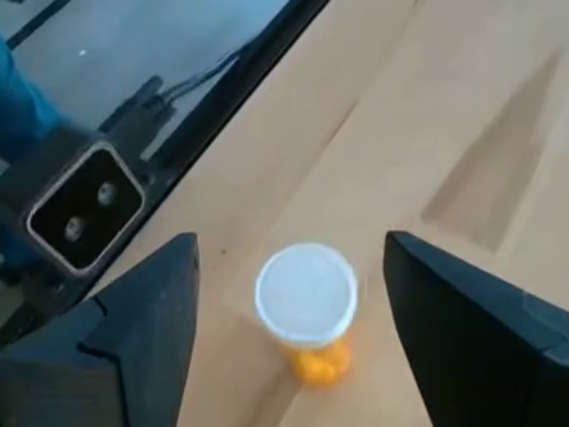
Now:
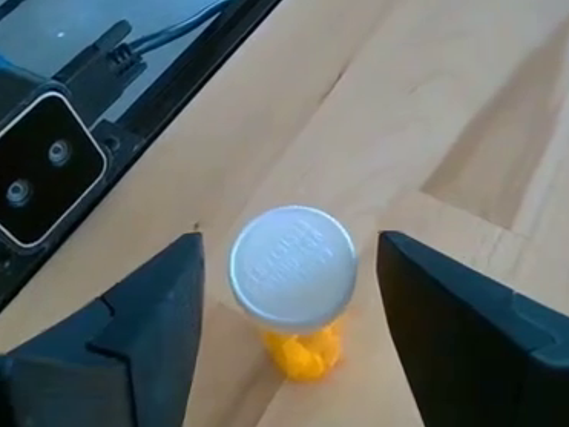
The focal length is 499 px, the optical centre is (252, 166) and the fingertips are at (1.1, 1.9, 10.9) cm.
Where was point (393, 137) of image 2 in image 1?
[395, 170]
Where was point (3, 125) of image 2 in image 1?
[62, 173]
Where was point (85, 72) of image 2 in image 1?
[125, 122]
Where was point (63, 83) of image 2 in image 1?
[109, 134]
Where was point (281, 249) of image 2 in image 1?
[297, 279]
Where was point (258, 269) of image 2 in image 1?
[279, 294]
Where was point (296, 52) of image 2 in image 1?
[309, 93]
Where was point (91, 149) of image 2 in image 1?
[131, 190]
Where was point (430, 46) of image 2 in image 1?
[428, 85]
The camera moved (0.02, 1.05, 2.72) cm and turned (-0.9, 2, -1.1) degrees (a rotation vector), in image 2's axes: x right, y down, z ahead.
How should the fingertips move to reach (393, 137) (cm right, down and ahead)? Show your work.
In image 1: (395, 170)
Lens distortion: small
With the camera's turn undone = (395, 170) rotated by (0.9, -2, 1.1) degrees = (376, 165)
Parallax in y = 165 − 137 = 28 px
Pixels from centre = 165 − 166 = -1 px
Depth = (focal length × move down − pixels from centre × move ahead) ÷ parallax = (499 × 1.05 − (-1) × 2.72) ÷ 28 = (523.95 − (-2.72)) ÷ 28 = 526.67 ÷ 28 = 18.8 cm
Right of the camera = (x − centre x) × depth ÷ focal length = (393 − 252) × 18.8 ÷ 499 = 5.3 cm
Down from the camera = (y − centre y) × depth ÷ focal length = (137 − 166) × 18.8 ÷ 499 = -1.1 cm
Offset = (right, down, depth) − fingertips = (5.3, -1.1, 18.8) − (1.1, 1.9, 10.9) = (4.2, -3.0, 7.9) cm
Between the fingers? no
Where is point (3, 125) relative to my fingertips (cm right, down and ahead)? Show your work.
In image 1: (62, 173)
Lens distortion: small
With the camera's turn undone = (62, 173) rotated by (0.9, -2, 1.1) degrees = (42, 161)
Parallax in x = 42 − 3 = 39 px
Pixels from centre = 42 − 252 = -210 px
Depth = (focal length × move right − pixels from centre × move ahead) ÷ parallax = (499 × 0.02 − (-210) × 2.72) ÷ 39 = (9.98 − (-571.2)) ÷ 39 = 581.18 ÷ 39 = 14.9 cm
Right of the camera = (x − centre x) × depth ÷ focal length = (3 − 252) × 14.9 ÷ 499 = -7.4 cm
Down from the camera = (y − centre y) × depth ÷ focal length = (125 − 166) × 14.9 ÷ 499 = -1.2 cm
Offset = (right, down, depth) − fingertips = (-7.4, -1.2, 14.9) − (1.1, 1.9, 10.9) = (-8.5, -3.1, 4.0) cm
Between the fingers? no
